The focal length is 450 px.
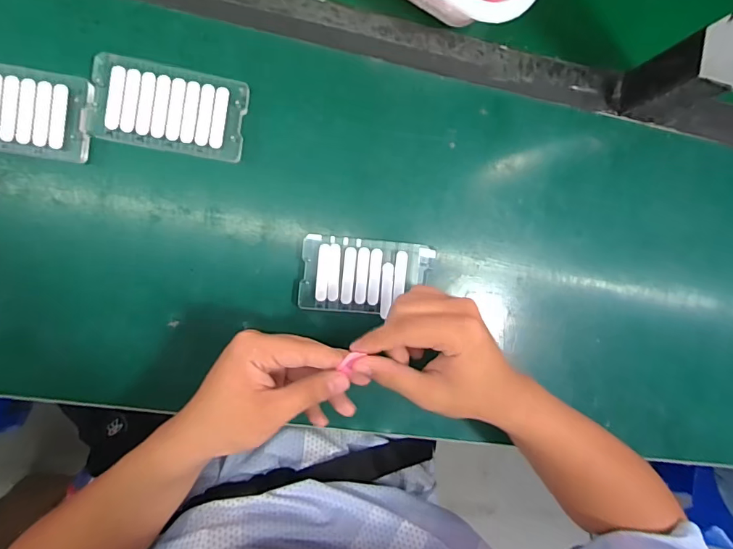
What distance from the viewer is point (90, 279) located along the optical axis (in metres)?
0.381

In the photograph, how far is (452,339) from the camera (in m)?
0.305

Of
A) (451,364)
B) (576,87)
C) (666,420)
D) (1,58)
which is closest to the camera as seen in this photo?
(451,364)

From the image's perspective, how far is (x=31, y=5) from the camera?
1.185ft

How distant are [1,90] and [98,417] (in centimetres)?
35.2

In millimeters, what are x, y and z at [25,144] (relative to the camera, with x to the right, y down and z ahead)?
(-277, -106, 361)

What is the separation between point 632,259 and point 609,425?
17.8 centimetres

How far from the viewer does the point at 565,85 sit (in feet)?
1.460

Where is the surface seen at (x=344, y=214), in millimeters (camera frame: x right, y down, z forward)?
(-20, -55, 412)

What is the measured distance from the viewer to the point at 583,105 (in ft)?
1.469

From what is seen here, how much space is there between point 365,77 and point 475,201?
0.157 metres

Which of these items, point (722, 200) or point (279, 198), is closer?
point (279, 198)

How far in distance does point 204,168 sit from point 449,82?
0.240m

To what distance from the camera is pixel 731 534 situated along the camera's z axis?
88.6 cm

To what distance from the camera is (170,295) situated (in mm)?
393

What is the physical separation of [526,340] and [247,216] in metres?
0.296

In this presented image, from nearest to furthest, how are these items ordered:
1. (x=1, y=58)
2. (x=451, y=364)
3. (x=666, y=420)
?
(x=451, y=364) → (x=1, y=58) → (x=666, y=420)

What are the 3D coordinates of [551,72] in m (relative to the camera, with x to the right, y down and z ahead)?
(0.184, -0.202, 0.443)

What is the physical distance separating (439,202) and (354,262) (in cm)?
10.3

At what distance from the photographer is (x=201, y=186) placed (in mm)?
391

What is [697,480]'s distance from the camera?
0.933 metres

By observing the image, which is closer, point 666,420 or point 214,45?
point 214,45

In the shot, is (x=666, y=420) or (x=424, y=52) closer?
(x=424, y=52)
